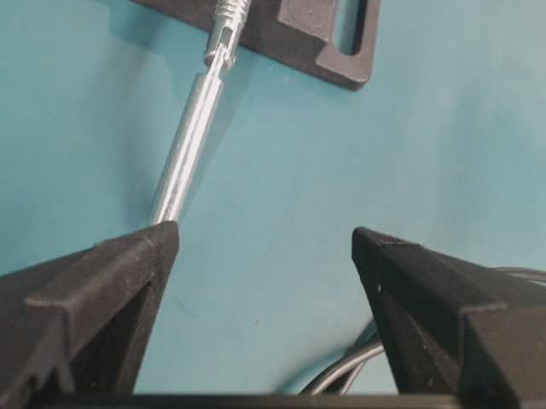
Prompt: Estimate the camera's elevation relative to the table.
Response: The lens's height over the table is 21.1 centimetres.

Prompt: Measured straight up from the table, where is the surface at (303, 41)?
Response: Relative to the table, the height of the surface at (303, 41) is 1.9 centimetres.

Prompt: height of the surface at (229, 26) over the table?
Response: Relative to the table, the height of the surface at (229, 26) is 4.4 centimetres.

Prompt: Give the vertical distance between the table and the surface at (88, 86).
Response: The surface at (88, 86) is 0.0 centimetres above the table.

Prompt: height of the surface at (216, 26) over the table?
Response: Measured up from the table, the surface at (216, 26) is at 4.0 centimetres.

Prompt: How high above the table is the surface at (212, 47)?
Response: The surface at (212, 47) is 4.0 centimetres above the table.

